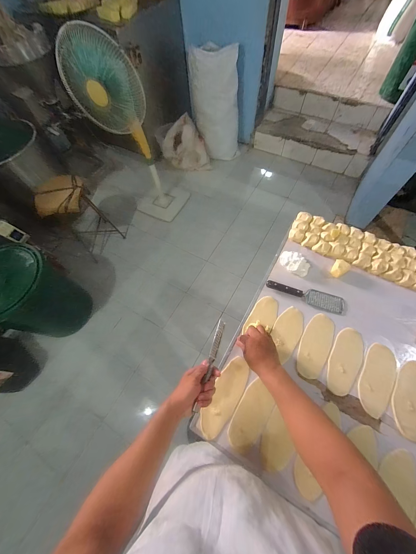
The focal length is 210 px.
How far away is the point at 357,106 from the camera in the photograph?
1.912m

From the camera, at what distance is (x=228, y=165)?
215.8 centimetres

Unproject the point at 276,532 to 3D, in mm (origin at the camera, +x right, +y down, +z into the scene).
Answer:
(81, 303, 252)

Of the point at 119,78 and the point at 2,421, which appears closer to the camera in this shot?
the point at 119,78

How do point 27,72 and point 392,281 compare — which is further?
point 27,72

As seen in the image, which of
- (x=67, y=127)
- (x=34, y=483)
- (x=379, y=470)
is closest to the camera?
(x=379, y=470)

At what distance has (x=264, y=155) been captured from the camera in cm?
222.5

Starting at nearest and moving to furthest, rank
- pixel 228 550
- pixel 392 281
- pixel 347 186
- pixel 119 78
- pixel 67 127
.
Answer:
1. pixel 228 550
2. pixel 392 281
3. pixel 119 78
4. pixel 67 127
5. pixel 347 186

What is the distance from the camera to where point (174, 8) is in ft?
5.274

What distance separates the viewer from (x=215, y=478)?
34.6 cm

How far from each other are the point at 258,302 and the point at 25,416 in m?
1.623

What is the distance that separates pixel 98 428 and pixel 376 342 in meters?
1.502

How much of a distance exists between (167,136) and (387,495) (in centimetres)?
246.1

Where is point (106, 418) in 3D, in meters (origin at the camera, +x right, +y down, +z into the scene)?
(-0.612, 0.855, 1.285)

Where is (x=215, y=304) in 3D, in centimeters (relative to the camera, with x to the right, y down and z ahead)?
(5.2, 20.3, 154.7)

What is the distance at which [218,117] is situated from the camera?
190.3 cm

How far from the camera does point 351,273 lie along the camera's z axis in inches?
26.95

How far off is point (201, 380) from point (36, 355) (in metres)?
1.462

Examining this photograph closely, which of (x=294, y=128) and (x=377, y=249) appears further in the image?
(x=294, y=128)

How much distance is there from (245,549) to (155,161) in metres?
2.450

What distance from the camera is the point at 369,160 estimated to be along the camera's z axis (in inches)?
70.71

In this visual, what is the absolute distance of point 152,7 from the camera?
58.49 inches

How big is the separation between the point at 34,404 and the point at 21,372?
0.217 meters
